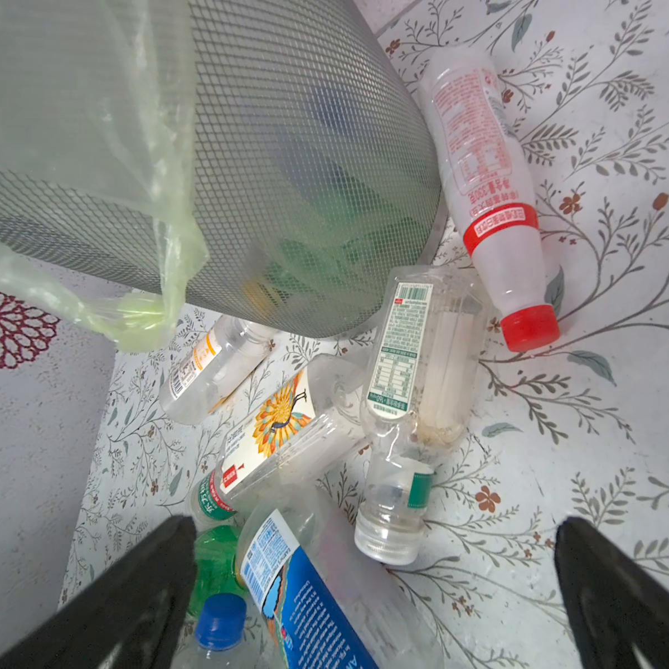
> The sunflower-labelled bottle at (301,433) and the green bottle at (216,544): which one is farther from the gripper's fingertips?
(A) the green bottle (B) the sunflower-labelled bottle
(A)
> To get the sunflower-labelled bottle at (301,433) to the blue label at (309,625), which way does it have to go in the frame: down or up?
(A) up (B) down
(B)
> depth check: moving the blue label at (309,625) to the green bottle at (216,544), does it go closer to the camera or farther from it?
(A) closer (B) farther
(B)
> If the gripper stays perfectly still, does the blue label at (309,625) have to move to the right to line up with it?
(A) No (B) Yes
(B)
